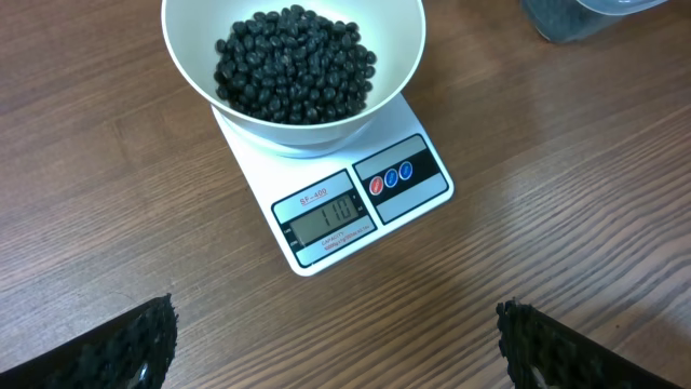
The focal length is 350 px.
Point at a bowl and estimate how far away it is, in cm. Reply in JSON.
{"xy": [198, 21], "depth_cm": 24.4}
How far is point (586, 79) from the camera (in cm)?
36.8
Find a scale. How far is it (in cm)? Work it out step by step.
Location: (343, 189)
Opposite edges: (255, 195), (415, 115)
Apparent size = sqrt((415 - 255)^2 + (195 - 115)^2) = 179 px
True size ≈ 15.0 cm
Distance from the camera = focal length * true size / apparent size = 350 * 15.0 / 179 = 29.3 cm
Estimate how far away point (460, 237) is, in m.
0.304
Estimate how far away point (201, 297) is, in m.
0.266
